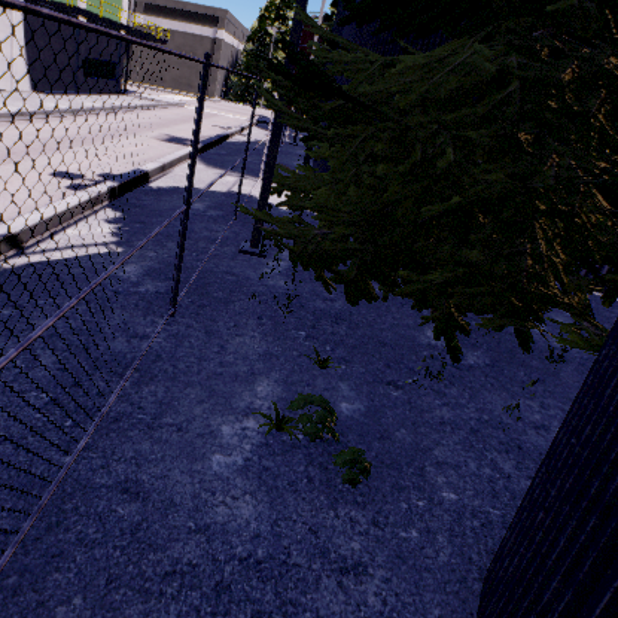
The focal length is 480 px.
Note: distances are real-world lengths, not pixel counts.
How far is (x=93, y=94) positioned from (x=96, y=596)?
127 ft

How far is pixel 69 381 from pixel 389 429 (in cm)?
322

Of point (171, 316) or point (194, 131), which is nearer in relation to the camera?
point (194, 131)

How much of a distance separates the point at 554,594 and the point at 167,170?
15.0m

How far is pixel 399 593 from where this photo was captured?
347 centimetres

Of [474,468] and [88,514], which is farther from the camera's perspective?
[474,468]

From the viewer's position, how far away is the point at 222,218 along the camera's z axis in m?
10.7

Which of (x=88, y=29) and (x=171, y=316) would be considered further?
(x=171, y=316)

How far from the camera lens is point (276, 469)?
416 cm

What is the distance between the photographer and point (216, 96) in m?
62.4

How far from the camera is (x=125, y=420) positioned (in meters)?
4.18

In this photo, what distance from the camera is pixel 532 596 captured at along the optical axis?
2410 millimetres

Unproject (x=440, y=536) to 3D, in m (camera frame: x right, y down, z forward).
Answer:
(0.98, 1.75, 4.01)

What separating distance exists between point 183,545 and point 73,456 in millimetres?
1079

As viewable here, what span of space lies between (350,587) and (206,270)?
5358 mm

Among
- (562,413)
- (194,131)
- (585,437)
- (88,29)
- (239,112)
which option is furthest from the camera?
(239,112)

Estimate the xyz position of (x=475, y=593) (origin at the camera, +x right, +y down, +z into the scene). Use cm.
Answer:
(112, 195, 365)

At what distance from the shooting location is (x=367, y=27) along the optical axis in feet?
47.3

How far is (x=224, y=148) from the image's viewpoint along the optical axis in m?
23.5

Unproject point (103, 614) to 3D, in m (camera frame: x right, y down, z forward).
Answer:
(-1.21, 1.76, 2.77)

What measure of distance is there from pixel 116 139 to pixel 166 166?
214 inches

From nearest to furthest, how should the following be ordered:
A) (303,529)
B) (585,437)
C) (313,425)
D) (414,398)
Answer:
(585,437) → (303,529) → (313,425) → (414,398)

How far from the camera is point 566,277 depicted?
638 cm
